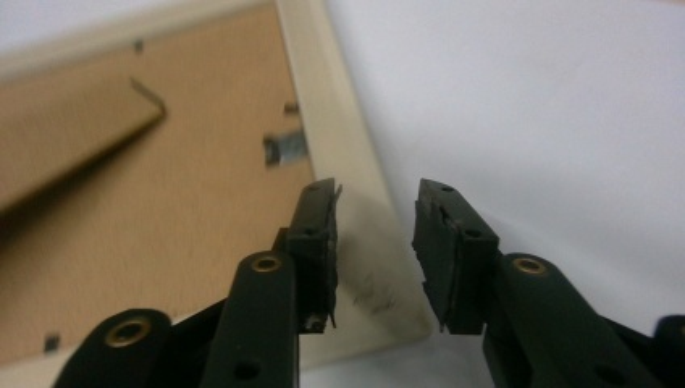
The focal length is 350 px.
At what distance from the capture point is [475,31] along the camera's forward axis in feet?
0.580

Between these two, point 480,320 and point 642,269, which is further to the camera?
point 642,269

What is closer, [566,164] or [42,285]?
[42,285]

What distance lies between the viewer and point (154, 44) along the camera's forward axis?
0.186m

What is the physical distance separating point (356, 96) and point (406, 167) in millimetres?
47

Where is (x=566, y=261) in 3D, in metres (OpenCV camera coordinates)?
(0.077, 0.023, 0.119)

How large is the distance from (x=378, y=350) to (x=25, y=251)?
13.0cm

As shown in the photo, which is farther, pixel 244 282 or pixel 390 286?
pixel 390 286

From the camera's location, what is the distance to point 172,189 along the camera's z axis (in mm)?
132

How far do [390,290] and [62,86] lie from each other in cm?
20.3

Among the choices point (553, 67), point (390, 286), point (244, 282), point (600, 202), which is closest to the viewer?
point (244, 282)

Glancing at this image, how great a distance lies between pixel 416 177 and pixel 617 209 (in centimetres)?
7.2

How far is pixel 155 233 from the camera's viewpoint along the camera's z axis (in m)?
0.119

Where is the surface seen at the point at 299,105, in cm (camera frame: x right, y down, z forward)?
(-1.8, -3.8, 14.9)

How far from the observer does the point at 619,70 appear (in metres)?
0.152

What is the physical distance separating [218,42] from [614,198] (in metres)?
0.188

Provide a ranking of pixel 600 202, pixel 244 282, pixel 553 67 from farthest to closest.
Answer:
pixel 553 67
pixel 600 202
pixel 244 282

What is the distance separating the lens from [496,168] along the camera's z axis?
13.9cm

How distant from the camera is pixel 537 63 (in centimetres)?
16.1

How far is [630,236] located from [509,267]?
3.33 inches

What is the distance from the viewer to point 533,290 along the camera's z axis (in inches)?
2.43

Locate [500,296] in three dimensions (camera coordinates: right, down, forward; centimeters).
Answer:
(2.9, 1.9, 6.5)

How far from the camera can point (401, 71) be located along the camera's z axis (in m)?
0.172
